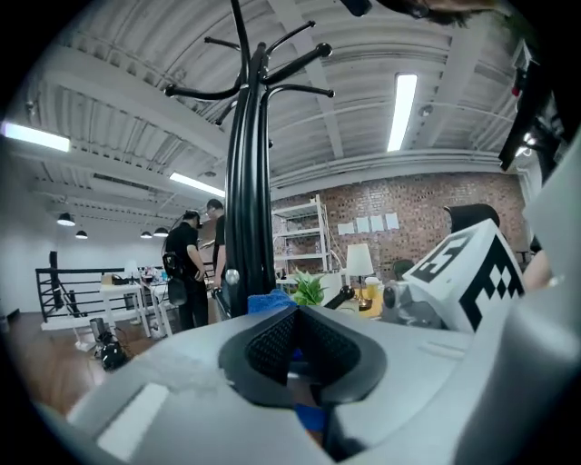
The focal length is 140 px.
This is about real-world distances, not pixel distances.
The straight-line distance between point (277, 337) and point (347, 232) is 2.7m.
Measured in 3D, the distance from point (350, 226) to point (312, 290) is 2.4m.
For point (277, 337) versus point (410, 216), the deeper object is point (410, 216).
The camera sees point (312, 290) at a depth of 0.5m.
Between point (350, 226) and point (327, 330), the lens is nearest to point (327, 330).
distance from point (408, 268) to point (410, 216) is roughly 1.0m
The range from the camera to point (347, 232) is 2.6m.
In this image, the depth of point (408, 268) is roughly 2.1m.
